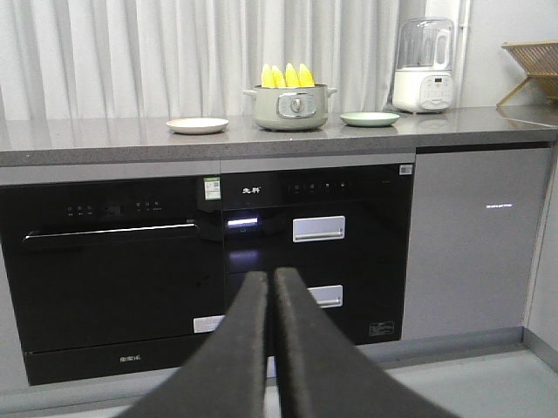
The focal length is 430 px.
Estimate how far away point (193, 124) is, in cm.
142.8
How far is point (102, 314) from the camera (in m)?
1.26
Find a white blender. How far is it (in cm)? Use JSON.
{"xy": [425, 64], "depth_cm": 174.0}
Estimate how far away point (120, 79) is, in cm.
167.3
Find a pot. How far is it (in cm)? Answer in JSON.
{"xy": [290, 108], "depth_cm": 127.4}
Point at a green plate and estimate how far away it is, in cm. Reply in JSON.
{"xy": [369, 118], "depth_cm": 138.8}
